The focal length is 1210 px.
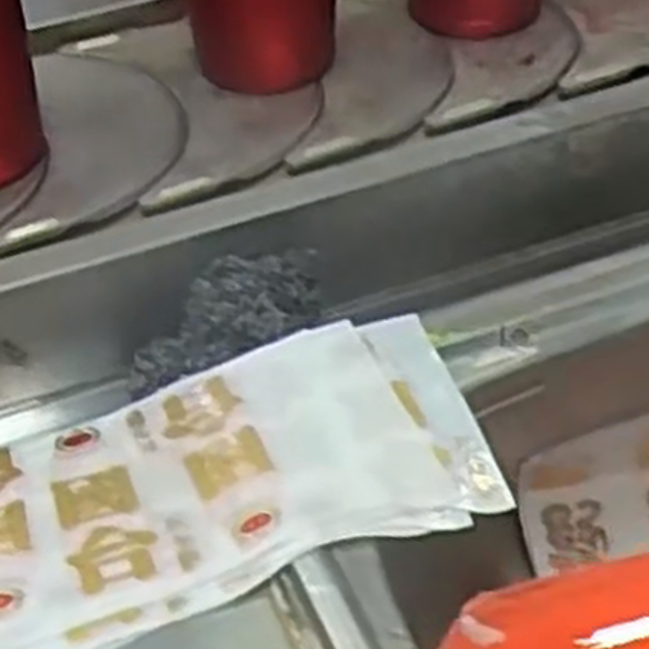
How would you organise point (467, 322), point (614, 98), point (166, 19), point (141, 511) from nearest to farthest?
point (141, 511), point (467, 322), point (614, 98), point (166, 19)

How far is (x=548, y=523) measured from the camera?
55.7 cm

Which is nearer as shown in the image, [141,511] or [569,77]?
[141,511]

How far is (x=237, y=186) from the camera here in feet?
1.918

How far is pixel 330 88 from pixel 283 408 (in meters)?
0.225

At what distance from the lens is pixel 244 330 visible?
519 millimetres

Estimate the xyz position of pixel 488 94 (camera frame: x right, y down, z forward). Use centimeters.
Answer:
(8.3, -11.7, 61.9)

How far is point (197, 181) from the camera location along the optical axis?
584mm

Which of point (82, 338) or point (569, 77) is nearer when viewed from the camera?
point (82, 338)

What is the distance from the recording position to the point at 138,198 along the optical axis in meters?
0.575

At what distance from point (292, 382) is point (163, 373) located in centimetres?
6.6

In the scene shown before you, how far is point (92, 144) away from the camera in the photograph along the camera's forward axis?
617 millimetres

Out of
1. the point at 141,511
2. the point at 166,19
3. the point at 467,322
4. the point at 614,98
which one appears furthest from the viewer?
the point at 166,19

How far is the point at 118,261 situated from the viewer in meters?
0.544

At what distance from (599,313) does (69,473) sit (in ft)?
0.778

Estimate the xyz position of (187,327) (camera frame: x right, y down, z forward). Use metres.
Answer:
(-0.060, 0.001, 0.525)

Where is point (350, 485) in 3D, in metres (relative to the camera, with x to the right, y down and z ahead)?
(0.010, 0.061, 0.462)

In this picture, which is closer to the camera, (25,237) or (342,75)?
(25,237)

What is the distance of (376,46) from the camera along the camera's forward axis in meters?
0.672

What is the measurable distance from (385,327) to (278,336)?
0.153 ft

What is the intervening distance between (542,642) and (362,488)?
9.2 cm

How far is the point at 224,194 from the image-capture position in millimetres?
582

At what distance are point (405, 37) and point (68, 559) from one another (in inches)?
14.48
